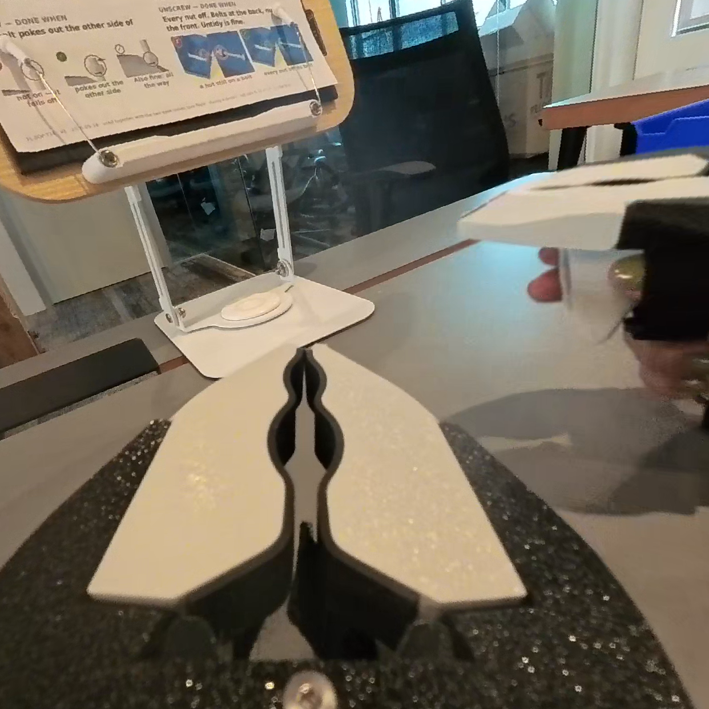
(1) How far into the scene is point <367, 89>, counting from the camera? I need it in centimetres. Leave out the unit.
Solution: 118.6
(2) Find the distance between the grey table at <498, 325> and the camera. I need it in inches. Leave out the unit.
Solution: 14.3
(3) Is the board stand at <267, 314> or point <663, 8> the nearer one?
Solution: board stand at <267, 314>
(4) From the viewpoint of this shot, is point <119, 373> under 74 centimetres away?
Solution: yes
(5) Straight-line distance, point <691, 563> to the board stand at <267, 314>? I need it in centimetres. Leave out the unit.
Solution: 35.6
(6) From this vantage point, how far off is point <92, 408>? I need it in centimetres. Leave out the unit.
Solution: 34.6
